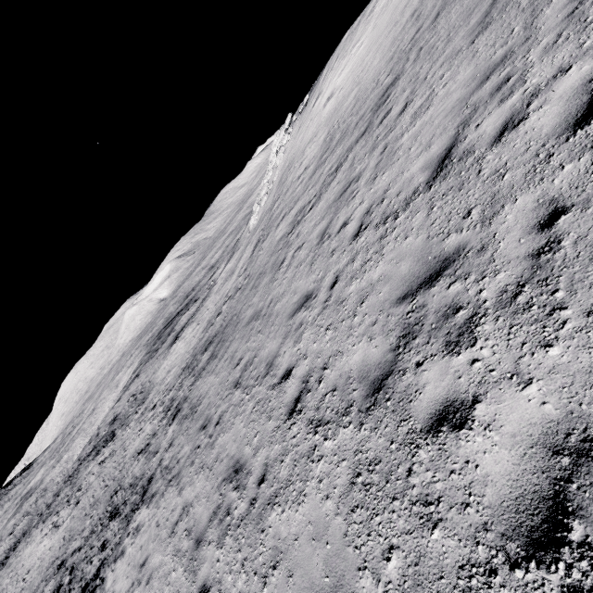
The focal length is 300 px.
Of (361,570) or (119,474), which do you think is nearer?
(361,570)

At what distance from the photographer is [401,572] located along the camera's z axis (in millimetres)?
2730

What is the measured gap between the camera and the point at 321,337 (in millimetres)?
6117

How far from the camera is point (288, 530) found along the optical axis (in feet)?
14.0

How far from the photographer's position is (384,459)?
11.4 feet

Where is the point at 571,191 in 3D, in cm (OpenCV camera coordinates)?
(282, -108, 304)

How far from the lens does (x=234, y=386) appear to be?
9.41 m

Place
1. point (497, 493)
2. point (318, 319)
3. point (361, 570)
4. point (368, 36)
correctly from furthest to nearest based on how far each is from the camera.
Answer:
point (368, 36)
point (318, 319)
point (361, 570)
point (497, 493)

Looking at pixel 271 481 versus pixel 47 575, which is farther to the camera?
pixel 47 575

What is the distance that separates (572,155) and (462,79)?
418 cm

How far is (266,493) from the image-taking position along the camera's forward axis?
5188 mm

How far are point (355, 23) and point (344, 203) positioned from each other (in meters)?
16.9

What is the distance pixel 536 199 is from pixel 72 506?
1470 inches

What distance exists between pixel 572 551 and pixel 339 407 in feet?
9.49

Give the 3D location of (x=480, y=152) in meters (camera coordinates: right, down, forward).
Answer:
(2.82, -2.21, 4.55)

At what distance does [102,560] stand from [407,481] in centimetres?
1717

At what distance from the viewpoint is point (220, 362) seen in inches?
503

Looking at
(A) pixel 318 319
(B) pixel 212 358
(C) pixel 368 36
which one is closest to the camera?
(A) pixel 318 319

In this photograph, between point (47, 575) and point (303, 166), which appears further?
point (47, 575)

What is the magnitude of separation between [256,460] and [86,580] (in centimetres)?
1470

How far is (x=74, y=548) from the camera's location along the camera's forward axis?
18.2 meters

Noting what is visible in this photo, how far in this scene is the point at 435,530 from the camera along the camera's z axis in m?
2.66

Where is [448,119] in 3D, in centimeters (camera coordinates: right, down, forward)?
(300, -350, 584)
